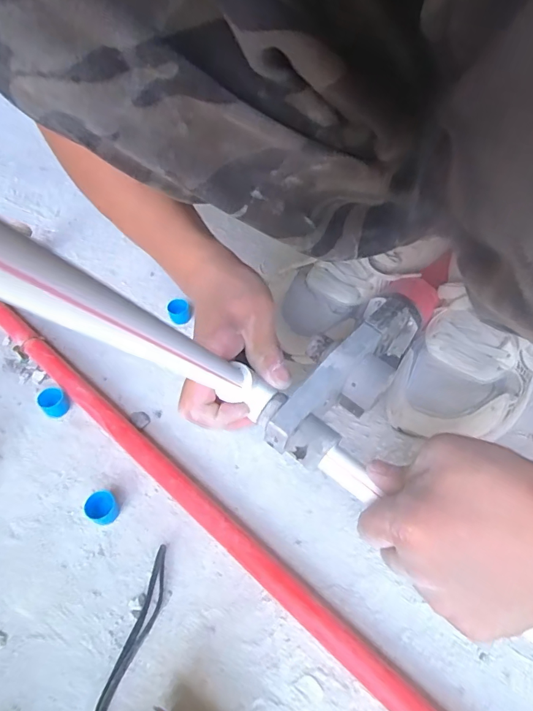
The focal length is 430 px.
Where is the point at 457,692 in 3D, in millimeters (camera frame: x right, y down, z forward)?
(127, 224, 284)

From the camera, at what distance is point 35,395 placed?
0.433 metres

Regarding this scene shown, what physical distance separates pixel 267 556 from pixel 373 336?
0.190 m

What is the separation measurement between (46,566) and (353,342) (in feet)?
0.974

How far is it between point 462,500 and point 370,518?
0.196 feet

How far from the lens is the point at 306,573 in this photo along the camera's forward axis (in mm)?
328

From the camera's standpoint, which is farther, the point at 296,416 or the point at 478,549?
the point at 296,416

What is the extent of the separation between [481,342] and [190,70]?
319 mm

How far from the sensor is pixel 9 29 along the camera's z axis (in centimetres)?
14.3

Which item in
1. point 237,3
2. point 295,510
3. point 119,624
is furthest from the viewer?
point 295,510

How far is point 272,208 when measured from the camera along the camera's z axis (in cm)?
26.3

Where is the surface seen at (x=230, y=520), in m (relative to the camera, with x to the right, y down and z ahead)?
(-0.028, 0.130, 0.336)

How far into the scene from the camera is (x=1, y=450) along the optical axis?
1.279 ft

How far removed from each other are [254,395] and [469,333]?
0.204m

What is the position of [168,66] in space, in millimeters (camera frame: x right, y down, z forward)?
(-36, -105, 155)

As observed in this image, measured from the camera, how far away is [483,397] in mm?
365

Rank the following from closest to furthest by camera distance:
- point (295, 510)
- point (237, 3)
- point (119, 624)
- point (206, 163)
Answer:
point (237, 3) < point (206, 163) < point (119, 624) < point (295, 510)

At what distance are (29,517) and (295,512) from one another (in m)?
0.222

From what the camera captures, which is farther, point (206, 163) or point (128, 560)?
point (128, 560)

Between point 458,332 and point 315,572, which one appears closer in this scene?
point 315,572

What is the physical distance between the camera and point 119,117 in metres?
0.176

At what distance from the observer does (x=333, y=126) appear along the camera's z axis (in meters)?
0.204

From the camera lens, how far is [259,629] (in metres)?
0.307
